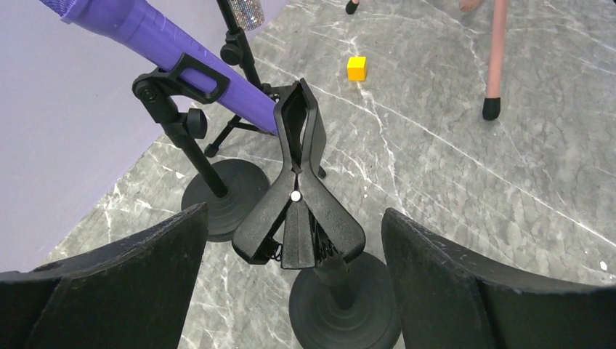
Guess how far point (341, 40) is from the lens. Give it in cm. Answer in a sentence.
=> It's roughly 55.5 cm from the lens.
How much more depth does point (41, 139) have than point (405, 264) (cm)? Tell me briefly.
=> 26.1 cm, approximately.
Depth reading at point (23, 153) (cm)? Tell me briefly.
=> Maybe 36.4 cm.
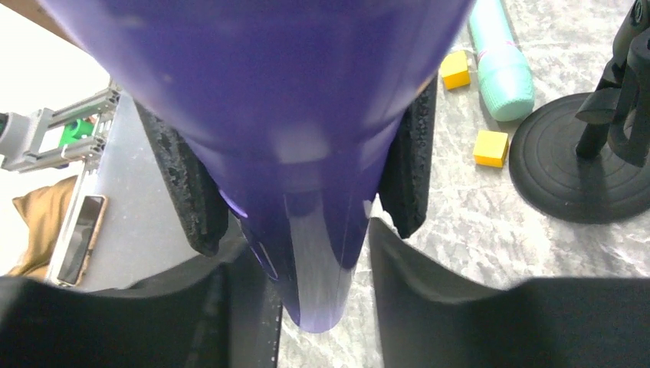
Guess how far point (495, 81) is from the lens. Give it in cm. Answer in a sentence.
=> It's roughly 30.2 cm from the lens.
How much more depth does point (444, 91) have than point (593, 76) (cm)? Tell me briefly.
=> 6.6 cm, approximately.
Depth reading at point (405, 228) (cm)? Tell me briefly.
=> Maybe 7.3 cm.
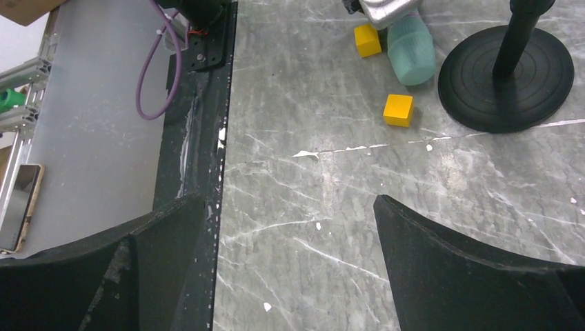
Guess how far point (155, 302) is from the lens. Give it in cm. Answer in a sentence.
=> It's roughly 10.4 cm from the lens.
Depth reading at point (508, 193) (cm)? Tell me briefly.
=> Maybe 26.8 cm.
